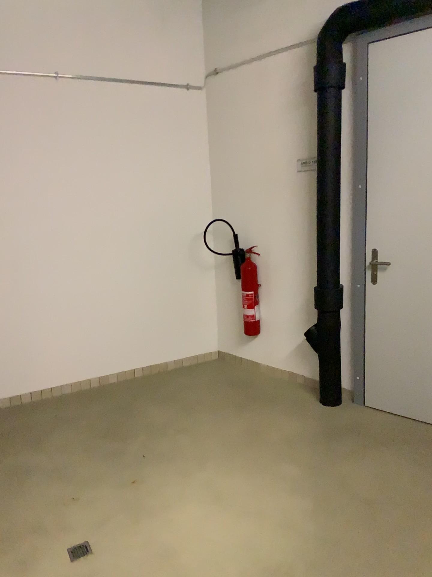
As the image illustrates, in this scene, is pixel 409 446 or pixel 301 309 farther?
pixel 301 309

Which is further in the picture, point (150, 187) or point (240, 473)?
point (150, 187)

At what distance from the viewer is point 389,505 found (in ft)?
7.40

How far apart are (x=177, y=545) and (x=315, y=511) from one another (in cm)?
65

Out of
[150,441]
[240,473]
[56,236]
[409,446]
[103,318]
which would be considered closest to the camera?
[240,473]

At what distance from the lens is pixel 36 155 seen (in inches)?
135

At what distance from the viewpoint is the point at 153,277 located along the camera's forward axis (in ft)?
13.2

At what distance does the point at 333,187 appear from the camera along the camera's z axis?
3014mm

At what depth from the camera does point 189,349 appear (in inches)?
169

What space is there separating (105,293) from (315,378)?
1.78 metres

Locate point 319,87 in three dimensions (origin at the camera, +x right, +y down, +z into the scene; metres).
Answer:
(0.65, -1.21, 2.99)

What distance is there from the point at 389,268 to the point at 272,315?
3.60 ft

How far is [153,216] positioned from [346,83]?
180cm

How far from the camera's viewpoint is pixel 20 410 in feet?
11.4

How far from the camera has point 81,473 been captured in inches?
104

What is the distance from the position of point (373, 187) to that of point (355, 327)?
934 millimetres

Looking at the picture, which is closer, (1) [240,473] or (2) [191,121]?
(1) [240,473]

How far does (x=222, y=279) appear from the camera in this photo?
14.0 ft

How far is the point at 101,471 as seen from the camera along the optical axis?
267cm

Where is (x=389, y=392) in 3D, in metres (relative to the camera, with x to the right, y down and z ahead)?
(1.15, 0.72, 3.14)

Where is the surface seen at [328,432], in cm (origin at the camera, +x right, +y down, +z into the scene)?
(70, 93, 295)

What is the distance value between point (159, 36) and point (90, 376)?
276 centimetres

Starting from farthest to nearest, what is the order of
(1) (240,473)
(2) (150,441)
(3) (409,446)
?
(2) (150,441)
(3) (409,446)
(1) (240,473)
